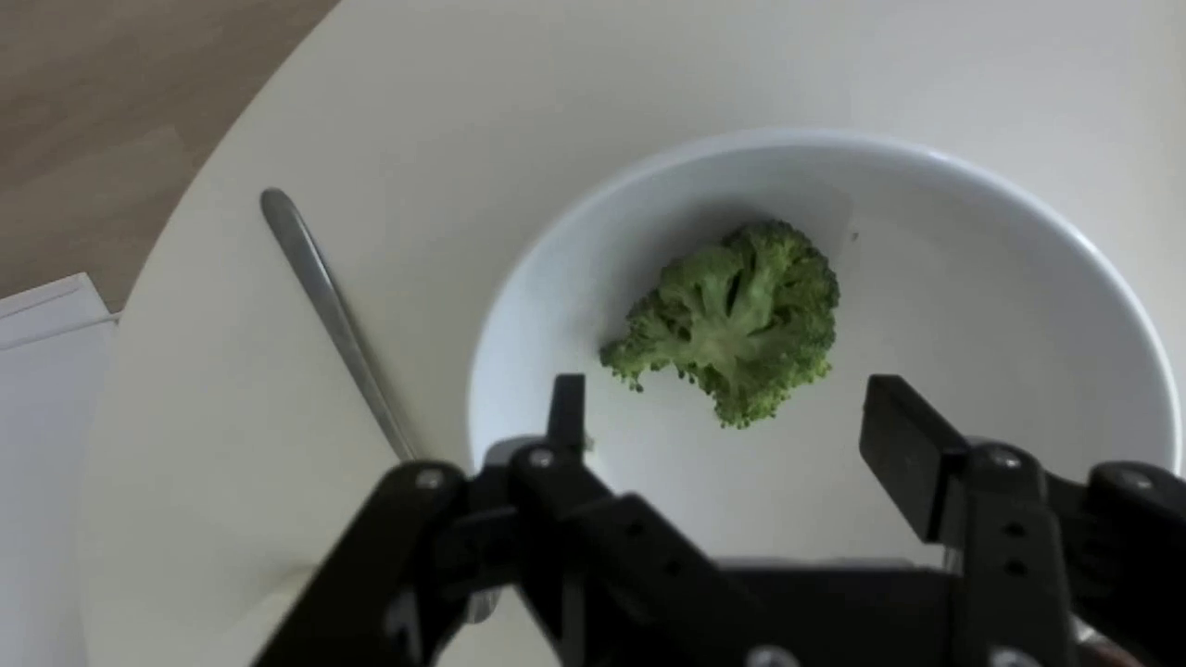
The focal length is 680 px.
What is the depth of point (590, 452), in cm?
25.3
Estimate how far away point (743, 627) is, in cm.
7.4
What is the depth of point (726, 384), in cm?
20.5
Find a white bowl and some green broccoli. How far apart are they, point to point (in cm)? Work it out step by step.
White bowl: at (1001, 306), depth ≈ 18.2 cm
Green broccoli: at (733, 325), depth ≈ 19.2 cm
Difference across the image ≈ 7.0 cm
Depth difference = 19.2 - 18.2 = 1.0 cm
Straight-line distance = √(difference across the image² + depth difference²) = √(7.0² + 1.0²) = 7.1 cm
